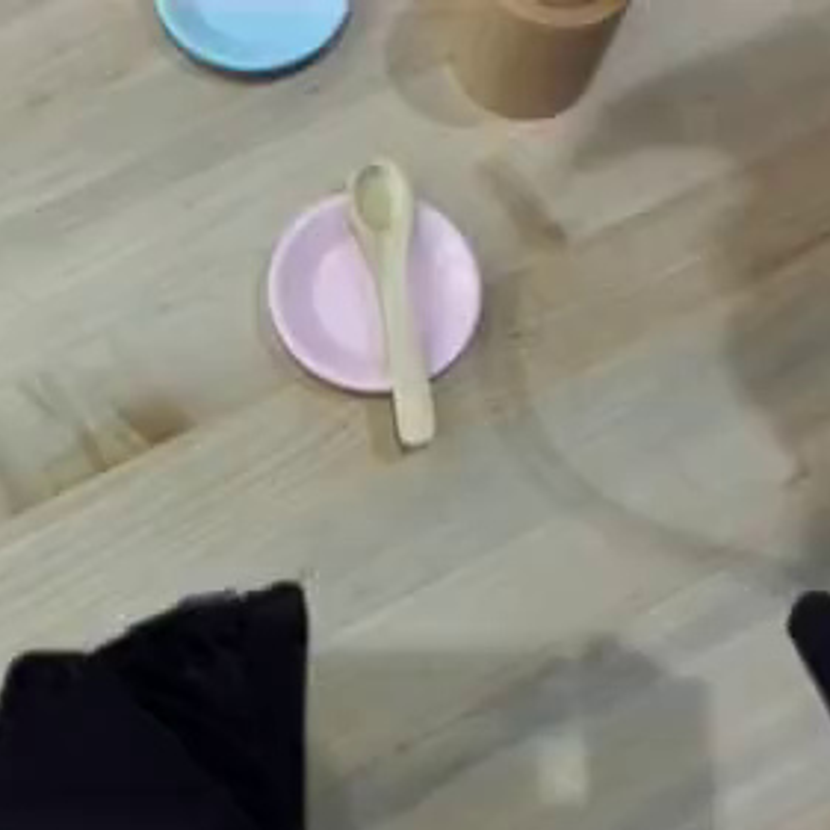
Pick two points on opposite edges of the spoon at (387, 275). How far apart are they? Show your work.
Physical span ≈ 10.8 cm
Edge pixels: (378, 164), (403, 443)
Apparent span = sqrt((403 - 378)^2 + (443 - 164)^2) = 280 px
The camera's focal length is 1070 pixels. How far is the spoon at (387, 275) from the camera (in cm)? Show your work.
Depth = focal length * physical span / apparent span = 1070 * 10.8 / 280 = 41.3 cm
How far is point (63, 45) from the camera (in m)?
0.427
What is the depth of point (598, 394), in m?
0.409
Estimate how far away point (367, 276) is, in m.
0.405
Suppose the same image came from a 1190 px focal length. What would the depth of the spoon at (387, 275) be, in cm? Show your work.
Depth = focal length * physical span / apparent span = 1190 * 10.8 / 280 = 45.9 cm
